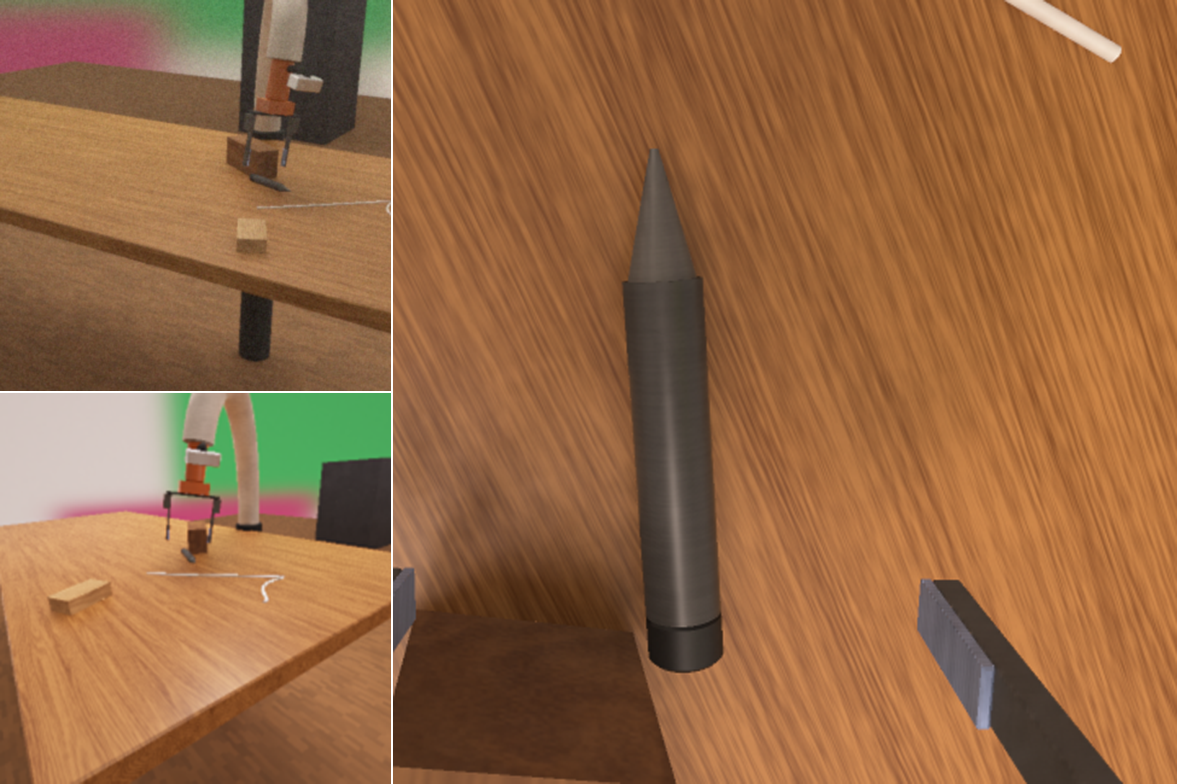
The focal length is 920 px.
Prompt: Which of the two, the marker at (673, 437) or the surface at (1003, 213), is further from the camera?
Response: the surface at (1003, 213)

Prompt: What's the distance from my viewpoint to the surface at (705, 217) (millimeters)?
Response: 194 mm

Prompt: So is the surface at (845, 412) further from the camera than 430 mm, would you say? (yes/no)
Response: no

Prompt: I need the actual distance from the marker at (673, 437) to the surface at (845, 412), not the on-screen one. I need it in millimeters.
Response: 45 mm

Prompt: I want to know how far the surface at (530, 428) is from the camera. I need it in millimeters.
Response: 191 mm

Prompt: How far into the scene is the surface at (730, 773), counting from the camera (millimeters)?
Response: 218 mm

Prompt: How far from the camera would you say the surface at (578, 385) is (millimeters)?
Response: 193 mm

